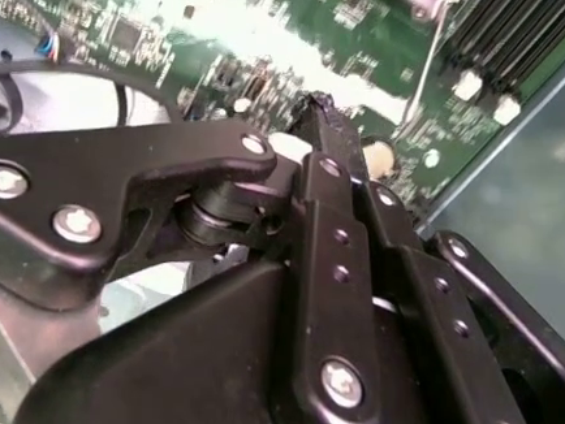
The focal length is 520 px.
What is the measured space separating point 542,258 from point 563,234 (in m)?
0.01

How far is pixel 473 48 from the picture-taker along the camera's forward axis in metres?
0.21

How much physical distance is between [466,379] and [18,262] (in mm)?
65

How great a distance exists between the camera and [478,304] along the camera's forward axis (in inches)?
4.50

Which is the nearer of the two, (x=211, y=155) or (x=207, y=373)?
(x=207, y=373)

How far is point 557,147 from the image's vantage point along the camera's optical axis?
0.660ft

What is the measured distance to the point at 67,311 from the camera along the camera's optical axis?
7.4 centimetres

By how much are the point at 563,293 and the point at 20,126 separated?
294 mm

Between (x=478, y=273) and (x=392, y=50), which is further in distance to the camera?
(x=392, y=50)

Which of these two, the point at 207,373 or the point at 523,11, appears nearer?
the point at 207,373

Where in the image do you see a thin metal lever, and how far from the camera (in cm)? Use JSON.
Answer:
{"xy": [419, 89], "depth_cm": 22.3}

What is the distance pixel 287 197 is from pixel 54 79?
0.594ft

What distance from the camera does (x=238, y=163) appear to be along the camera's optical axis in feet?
0.35

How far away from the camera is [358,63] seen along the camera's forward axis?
0.22 metres

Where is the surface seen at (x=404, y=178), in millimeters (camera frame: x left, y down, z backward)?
(-59, -16, -251)

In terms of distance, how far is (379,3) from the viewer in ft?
0.66

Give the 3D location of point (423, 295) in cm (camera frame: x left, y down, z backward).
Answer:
(-2.5, 1.5, -9.4)

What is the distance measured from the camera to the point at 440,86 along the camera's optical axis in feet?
0.73
